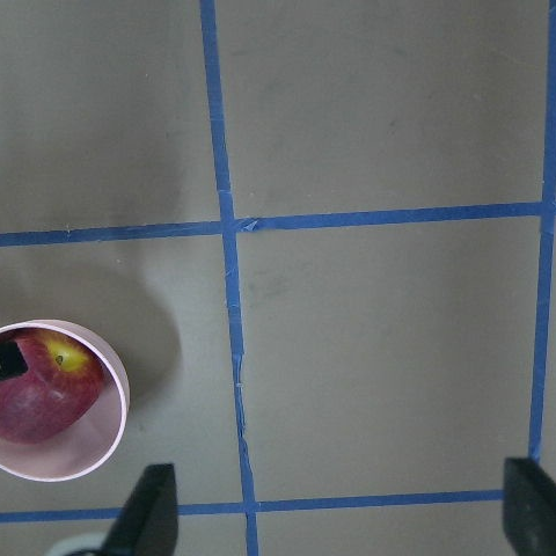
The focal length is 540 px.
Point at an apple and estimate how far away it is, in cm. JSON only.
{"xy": [28, 408], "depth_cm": 36.6}
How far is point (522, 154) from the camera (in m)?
0.388
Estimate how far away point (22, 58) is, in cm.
37.1
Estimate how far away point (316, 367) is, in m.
0.426
